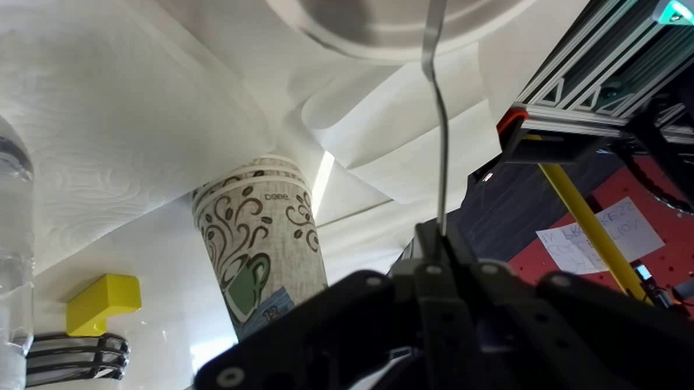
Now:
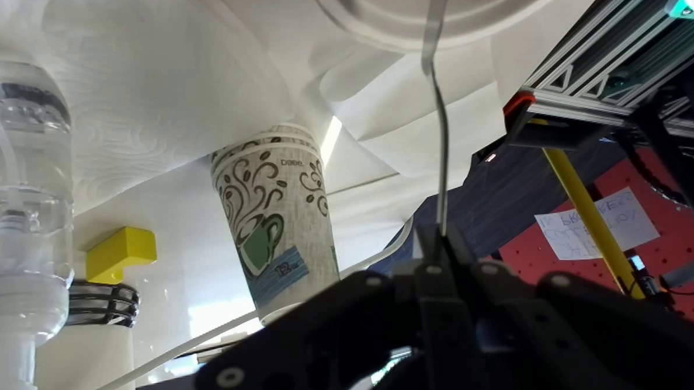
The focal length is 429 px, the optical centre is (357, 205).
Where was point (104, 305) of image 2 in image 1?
[91, 357]
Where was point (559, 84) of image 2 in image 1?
[551, 98]
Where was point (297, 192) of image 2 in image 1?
[284, 228]
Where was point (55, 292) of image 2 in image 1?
[9, 363]
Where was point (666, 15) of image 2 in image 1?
[655, 22]
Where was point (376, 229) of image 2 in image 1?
[374, 258]
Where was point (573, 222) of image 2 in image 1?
[576, 236]
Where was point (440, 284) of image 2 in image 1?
on the gripper
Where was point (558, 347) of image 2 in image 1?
on the gripper
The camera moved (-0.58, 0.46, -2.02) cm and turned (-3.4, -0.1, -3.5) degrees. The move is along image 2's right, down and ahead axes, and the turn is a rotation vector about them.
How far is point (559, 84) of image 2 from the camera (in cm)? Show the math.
In image 1: (551, 98)
Lens distortion: small
With the camera's turn undone = (551, 98) rotated by (3.4, 0.1, 3.5) degrees = (562, 83)
Shift in x = 562 - 559 = 3 px, too small to triangulate
Depth: about 50.1 cm
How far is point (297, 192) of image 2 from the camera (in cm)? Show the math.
In image 1: (284, 228)
Lens distortion: small
With the camera's turn undone = (284, 228) rotated by (3.4, 0.1, 3.5) degrees = (284, 198)
Shift in x = 284 - 297 = -13 px
Pixels from centre = 284 - 357 = -73 px
Depth = (focal length * move right - pixels from centre * move ahead) / shift = (429 * (-0.58) - (-73) * (-2.02)) / (-13) = (-248.82 - 147.46) / (-13) = -396.28 / (-13) = 30.5 cm
